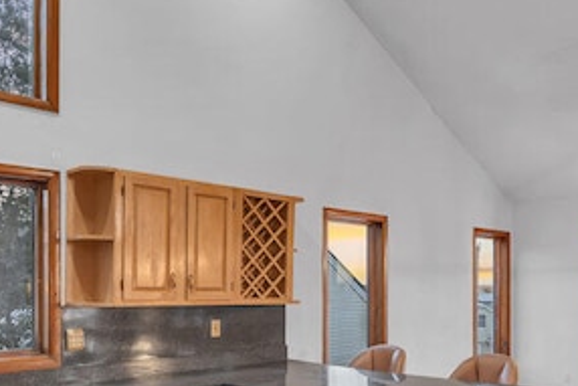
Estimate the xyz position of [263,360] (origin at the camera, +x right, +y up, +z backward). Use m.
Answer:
(-0.16, -1.11, -4.18)

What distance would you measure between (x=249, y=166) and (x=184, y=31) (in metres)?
0.89

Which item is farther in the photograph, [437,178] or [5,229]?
[437,178]

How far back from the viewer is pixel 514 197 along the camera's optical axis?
6515 millimetres

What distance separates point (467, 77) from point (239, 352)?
2.83 meters

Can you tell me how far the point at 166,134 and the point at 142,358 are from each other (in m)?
1.33

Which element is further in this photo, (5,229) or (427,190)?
(427,190)

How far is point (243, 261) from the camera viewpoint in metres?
3.96

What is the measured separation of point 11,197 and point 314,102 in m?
2.13

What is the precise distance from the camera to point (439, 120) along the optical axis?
18.9 feet

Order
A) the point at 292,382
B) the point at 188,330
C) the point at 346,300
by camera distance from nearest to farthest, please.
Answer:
the point at 292,382 < the point at 188,330 < the point at 346,300

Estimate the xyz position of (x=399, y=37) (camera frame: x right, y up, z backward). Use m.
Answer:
(0.89, 1.21, -5.13)

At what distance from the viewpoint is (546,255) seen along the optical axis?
6.22 m

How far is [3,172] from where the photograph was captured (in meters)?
3.50

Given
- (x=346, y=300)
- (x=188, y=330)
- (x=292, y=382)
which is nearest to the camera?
(x=292, y=382)

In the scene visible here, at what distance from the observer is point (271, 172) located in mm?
4528

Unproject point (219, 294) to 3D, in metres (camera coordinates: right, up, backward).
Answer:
(-0.39, -0.60, -3.77)

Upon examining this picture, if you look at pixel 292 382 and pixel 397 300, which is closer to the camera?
pixel 292 382

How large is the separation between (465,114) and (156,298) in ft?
10.7

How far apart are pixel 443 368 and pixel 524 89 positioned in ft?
8.23

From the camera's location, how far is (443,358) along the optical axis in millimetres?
5464

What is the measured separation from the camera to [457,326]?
5651mm

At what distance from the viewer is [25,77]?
3706 millimetres
